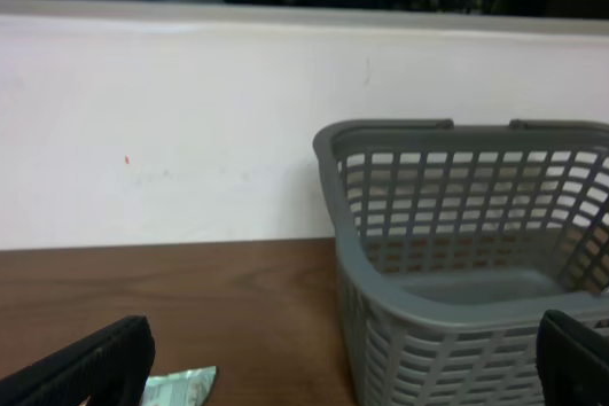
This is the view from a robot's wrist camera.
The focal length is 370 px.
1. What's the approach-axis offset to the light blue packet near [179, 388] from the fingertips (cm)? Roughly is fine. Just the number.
22
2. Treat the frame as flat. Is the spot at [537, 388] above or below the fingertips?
below
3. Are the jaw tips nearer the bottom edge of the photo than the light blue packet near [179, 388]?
no
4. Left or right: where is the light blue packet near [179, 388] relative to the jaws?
left
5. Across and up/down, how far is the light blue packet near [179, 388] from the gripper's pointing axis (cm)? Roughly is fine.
left 17, down 30
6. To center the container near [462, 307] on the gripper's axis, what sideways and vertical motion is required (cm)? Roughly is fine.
right 8, down 8
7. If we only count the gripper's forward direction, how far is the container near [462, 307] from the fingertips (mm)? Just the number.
103
